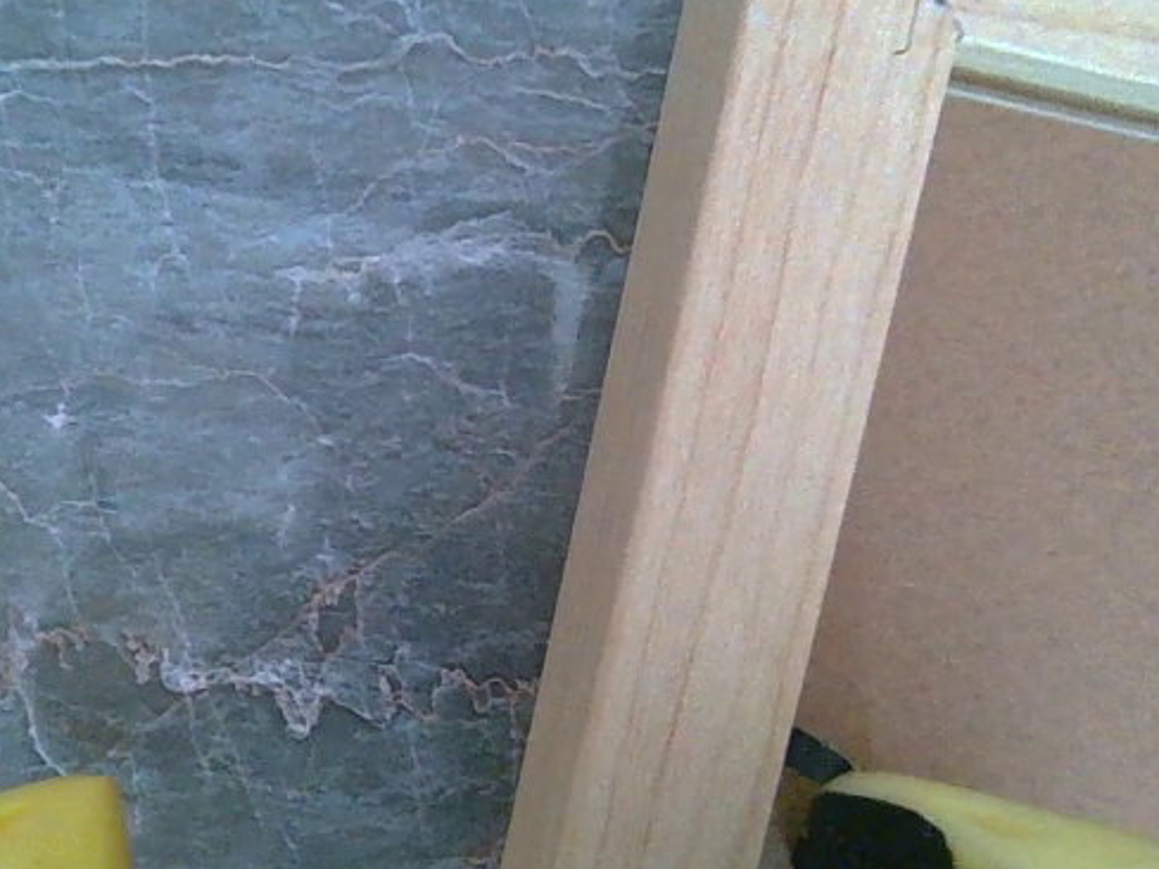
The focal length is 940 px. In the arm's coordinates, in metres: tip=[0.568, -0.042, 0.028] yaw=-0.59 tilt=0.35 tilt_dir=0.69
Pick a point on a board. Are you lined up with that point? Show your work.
Board: pixel (1048, 449)
Where the gripper would land: (466, 763)
Gap right in the picture: about 0.064 m
Gap up in the picture: about 0.036 m
Picture right, in the arm's axes = (cos(yaw), sin(yaw)) = (cos(-0.59), sin(-0.59)) = (0.831, -0.556)
Picture up, in the arm's axes = (-sin(yaw), cos(yaw)) = (0.556, 0.831)
Move = gap right * picture right + gap up * picture up = 0.064 * (0.831, -0.556) + 0.036 * (0.556, 0.831) = (0.073, -0.006) m
New position = tip + move = (0.568, -0.042) + (0.073, -0.006) = (0.641, -0.048) m
Length of the move = sqrt(0.073^2 + (-0.006)^2) = 0.073 m
Lined up (within 0.02 m)? 0.073 >= 0.02, so no
